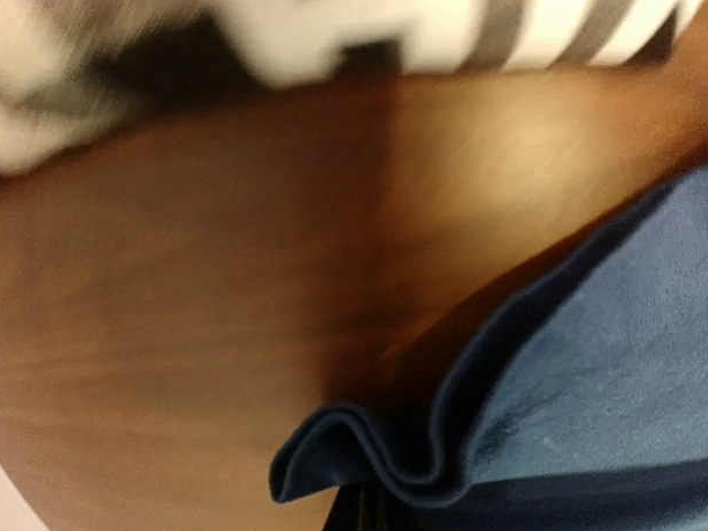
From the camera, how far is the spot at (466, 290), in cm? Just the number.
7.5
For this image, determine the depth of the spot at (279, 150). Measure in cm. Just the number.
7.2
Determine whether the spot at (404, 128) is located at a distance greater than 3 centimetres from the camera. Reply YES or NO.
YES
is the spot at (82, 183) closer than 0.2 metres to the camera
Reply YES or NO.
YES
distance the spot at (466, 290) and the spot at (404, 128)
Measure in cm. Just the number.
3.3
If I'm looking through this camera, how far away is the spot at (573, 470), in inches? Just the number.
3.4
